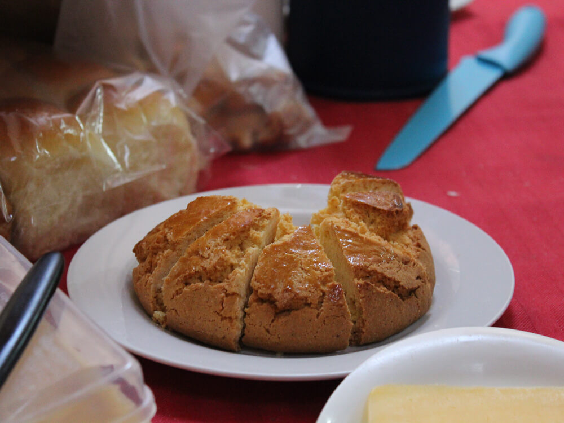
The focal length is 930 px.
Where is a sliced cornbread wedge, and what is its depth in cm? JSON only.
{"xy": [217, 278], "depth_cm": 46.9}
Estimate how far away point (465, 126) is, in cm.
79.9
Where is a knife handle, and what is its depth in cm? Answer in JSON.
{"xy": [518, 39], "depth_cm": 91.8}
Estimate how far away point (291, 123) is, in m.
0.76
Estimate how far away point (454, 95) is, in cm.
84.1
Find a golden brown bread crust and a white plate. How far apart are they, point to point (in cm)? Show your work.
Golden brown bread crust: pixel (298, 274), depth: about 46.0 cm
White plate: pixel (135, 330), depth: about 45.9 cm
Offset in the image plane: about 8.5 cm
Depth offset = 46.0 - 45.9 = 0.1 cm
Straight-line distance = sqrt(offset in the image plane^2 + depth offset^2) = sqrt(8.5^2 + 0.1^2) = 8.5 cm
